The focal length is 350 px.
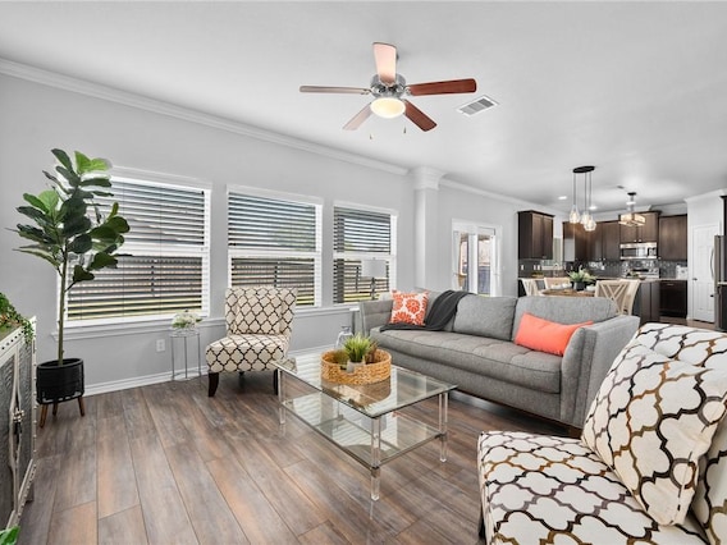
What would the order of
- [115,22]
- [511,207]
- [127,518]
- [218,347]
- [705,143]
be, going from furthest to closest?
[511,207] > [705,143] > [218,347] > [115,22] > [127,518]

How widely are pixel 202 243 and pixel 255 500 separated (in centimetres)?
282

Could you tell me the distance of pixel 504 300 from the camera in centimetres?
338

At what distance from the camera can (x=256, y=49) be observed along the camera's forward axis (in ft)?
8.65

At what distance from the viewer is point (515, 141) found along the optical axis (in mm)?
4302

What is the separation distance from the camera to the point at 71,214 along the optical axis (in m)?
2.59

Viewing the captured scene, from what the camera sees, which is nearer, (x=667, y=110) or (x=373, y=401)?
(x=373, y=401)

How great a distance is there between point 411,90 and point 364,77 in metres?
0.74

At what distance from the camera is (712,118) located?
3519mm

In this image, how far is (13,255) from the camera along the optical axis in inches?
118

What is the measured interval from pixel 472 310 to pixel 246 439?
2309mm

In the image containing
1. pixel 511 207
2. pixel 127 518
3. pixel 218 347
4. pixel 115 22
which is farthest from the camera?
pixel 511 207

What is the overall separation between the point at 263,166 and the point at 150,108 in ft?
3.86

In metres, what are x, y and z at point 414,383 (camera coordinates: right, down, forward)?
(0.33, 0.71, 2.25)

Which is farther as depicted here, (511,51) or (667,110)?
(667,110)

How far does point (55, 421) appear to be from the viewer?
2.73 metres

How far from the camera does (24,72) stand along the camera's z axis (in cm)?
298

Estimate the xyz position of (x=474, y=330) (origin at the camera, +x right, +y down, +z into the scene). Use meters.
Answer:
(1.09, 0.57, 3.42)

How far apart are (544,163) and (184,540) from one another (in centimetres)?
569

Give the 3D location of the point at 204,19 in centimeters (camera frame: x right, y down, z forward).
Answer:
(-103, -165, 236)

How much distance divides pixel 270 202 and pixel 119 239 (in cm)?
181

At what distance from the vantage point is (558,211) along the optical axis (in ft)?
29.3

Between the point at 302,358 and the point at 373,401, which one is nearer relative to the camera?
the point at 373,401
